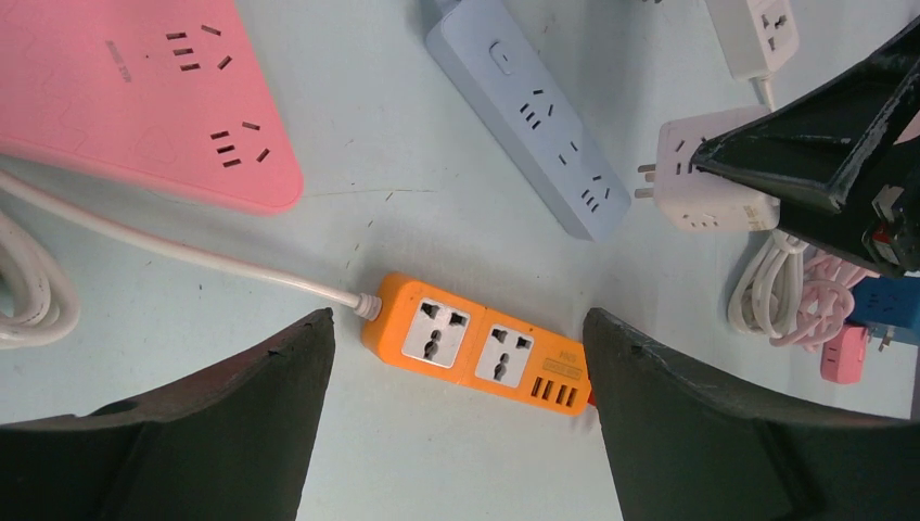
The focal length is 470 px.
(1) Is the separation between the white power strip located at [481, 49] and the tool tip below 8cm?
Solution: No
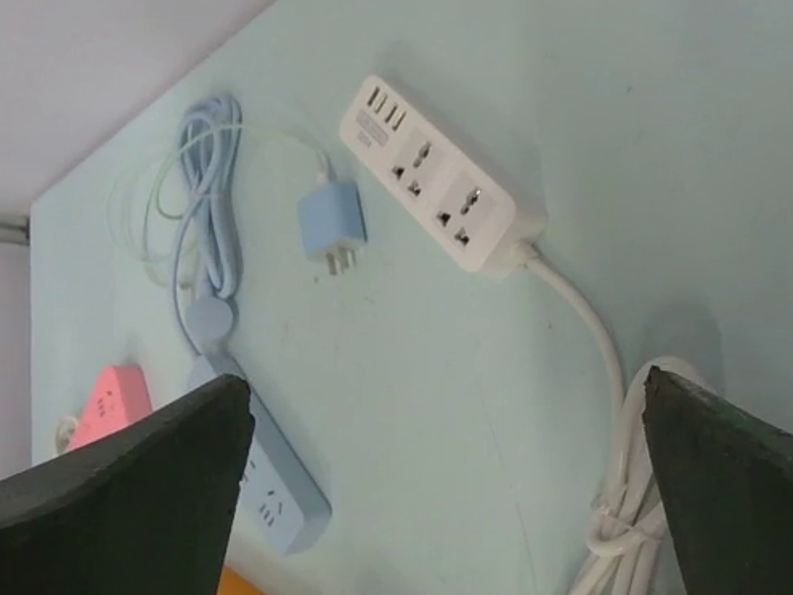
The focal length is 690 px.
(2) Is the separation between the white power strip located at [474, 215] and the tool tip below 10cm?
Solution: No
